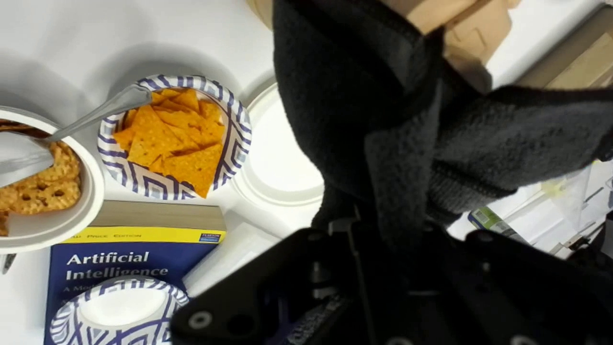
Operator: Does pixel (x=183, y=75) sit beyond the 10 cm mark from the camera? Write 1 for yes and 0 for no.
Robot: 1
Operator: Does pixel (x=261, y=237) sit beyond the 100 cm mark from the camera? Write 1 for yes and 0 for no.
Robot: 0
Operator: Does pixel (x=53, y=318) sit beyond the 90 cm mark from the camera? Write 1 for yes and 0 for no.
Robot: 0
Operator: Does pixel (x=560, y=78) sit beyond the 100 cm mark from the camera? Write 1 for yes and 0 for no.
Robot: 0
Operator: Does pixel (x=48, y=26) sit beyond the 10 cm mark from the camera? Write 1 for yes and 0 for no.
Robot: 1
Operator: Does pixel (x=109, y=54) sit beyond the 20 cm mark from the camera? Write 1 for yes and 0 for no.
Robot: 1
